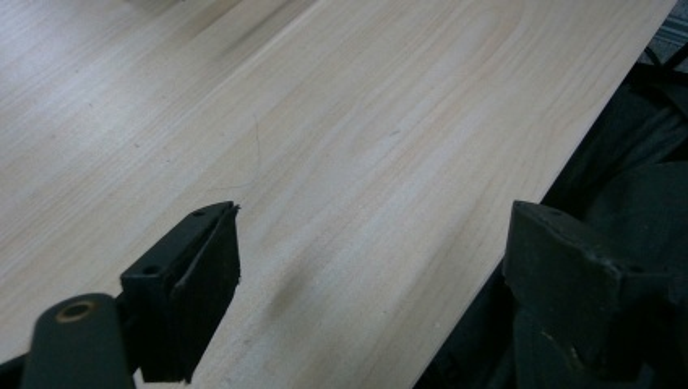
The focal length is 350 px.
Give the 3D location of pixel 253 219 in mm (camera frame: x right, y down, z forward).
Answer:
(-34, 9, 134)

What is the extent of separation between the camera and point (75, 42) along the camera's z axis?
0.188 meters

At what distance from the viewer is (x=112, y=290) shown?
0.418ft

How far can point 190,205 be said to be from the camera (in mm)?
140

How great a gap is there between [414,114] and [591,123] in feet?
0.222

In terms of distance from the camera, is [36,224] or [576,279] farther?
[36,224]

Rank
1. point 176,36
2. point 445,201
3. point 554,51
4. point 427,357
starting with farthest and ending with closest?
point 176,36, point 554,51, point 445,201, point 427,357

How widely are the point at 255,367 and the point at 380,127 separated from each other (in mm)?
99

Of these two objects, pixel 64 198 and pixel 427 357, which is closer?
pixel 427 357

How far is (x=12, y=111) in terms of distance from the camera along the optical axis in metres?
0.172

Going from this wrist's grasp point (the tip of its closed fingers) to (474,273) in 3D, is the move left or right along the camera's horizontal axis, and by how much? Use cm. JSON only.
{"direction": "right", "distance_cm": 3.4}

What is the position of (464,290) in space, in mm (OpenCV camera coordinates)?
(40, 32, 115)

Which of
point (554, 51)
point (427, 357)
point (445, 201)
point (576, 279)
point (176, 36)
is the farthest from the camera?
point (176, 36)

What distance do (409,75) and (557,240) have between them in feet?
0.339

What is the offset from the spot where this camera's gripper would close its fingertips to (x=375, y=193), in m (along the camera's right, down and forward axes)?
(0.002, -0.008, 0.019)

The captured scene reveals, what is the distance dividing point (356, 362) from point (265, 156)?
85 millimetres

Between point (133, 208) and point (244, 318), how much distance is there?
0.067 m

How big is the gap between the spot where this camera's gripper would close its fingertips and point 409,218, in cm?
2.0

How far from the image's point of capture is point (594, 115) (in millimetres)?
136

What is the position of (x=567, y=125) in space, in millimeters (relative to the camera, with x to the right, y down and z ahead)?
(87, -27, 136)

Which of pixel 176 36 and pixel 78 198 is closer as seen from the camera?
pixel 78 198

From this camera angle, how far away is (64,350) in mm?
52

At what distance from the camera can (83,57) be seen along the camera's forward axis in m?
0.183

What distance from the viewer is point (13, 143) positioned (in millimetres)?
163

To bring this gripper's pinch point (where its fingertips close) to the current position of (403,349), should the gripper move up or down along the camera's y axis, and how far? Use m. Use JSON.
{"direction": "down", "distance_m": 0.041}

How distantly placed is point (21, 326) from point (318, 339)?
105 mm

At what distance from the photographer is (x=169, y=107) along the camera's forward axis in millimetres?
162
